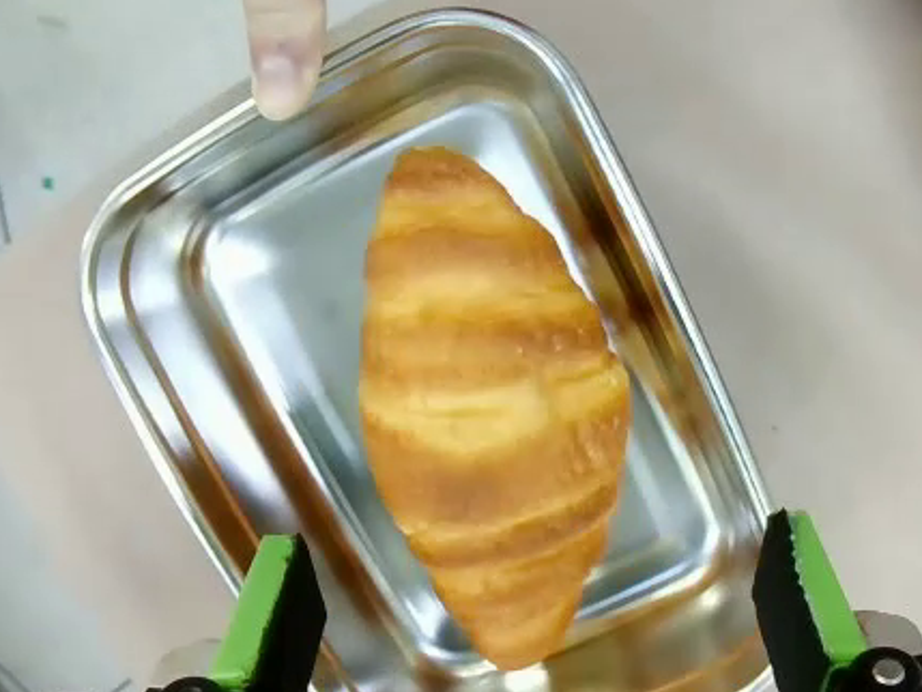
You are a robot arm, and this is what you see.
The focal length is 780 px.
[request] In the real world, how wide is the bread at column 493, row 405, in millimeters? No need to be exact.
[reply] 66 millimeters
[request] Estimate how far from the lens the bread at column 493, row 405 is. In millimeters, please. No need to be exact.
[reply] 179 millimeters
